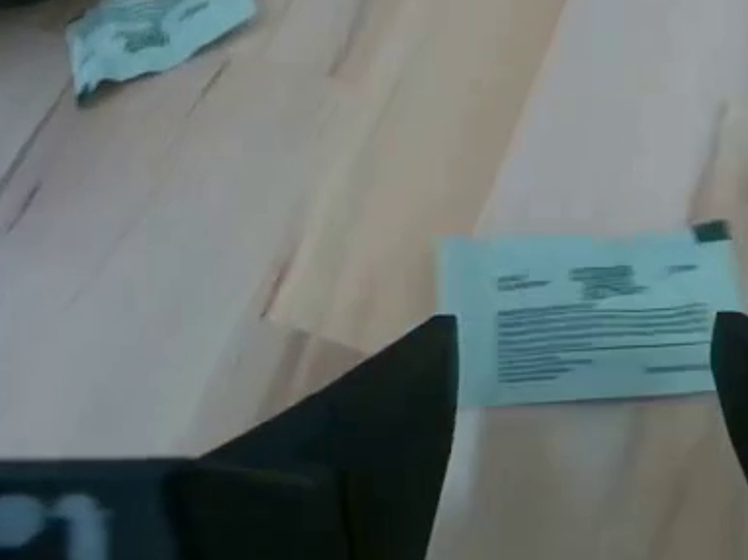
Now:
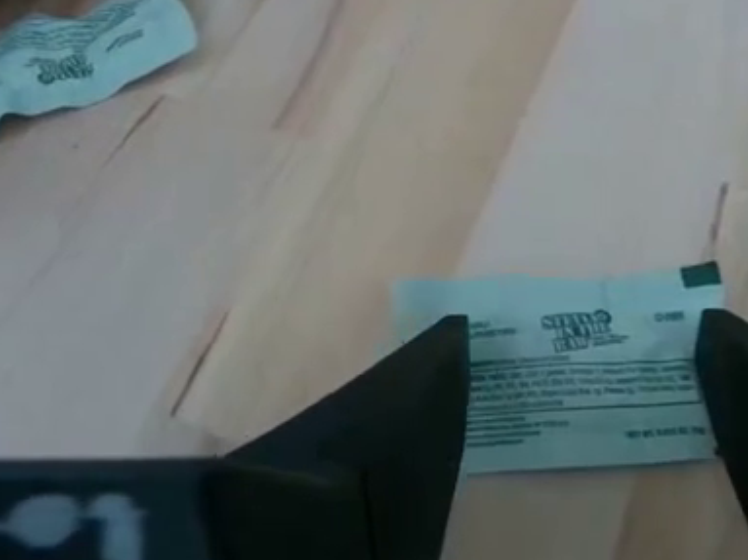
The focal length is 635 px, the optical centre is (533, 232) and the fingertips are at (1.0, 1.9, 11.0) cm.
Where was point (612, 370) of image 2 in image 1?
[632, 316]
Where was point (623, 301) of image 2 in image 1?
[643, 257]
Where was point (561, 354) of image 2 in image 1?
[587, 302]
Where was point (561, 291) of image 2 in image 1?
[585, 247]
